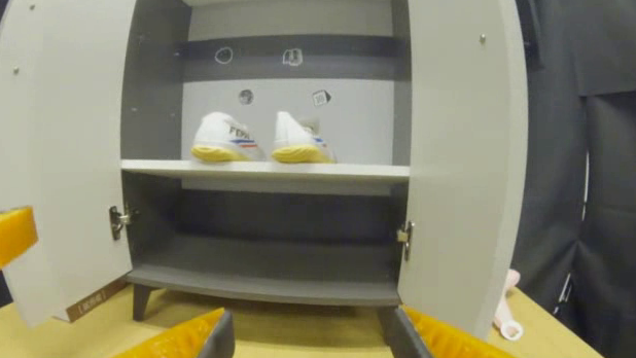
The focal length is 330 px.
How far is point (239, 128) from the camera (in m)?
0.487
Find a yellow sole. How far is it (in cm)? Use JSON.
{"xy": [294, 155], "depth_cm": 44.3}
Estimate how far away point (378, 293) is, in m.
0.445
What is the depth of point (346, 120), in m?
0.728
